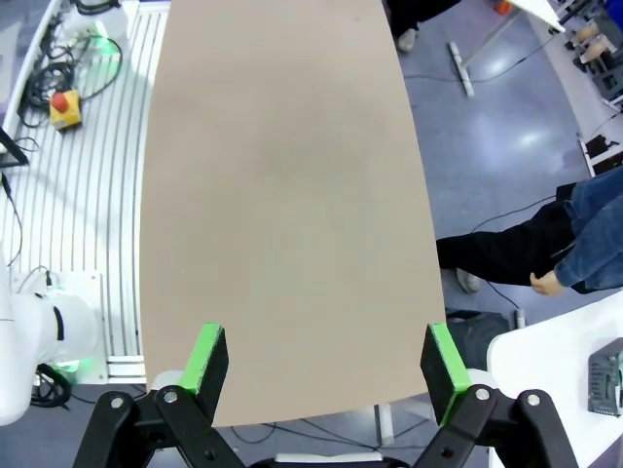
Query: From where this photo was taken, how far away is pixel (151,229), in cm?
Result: 58.6
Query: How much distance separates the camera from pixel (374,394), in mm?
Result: 634
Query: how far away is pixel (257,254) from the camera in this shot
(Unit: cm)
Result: 63.1
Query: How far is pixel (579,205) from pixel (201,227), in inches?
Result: 40.1
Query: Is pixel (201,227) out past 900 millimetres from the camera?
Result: no
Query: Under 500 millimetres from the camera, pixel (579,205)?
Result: no
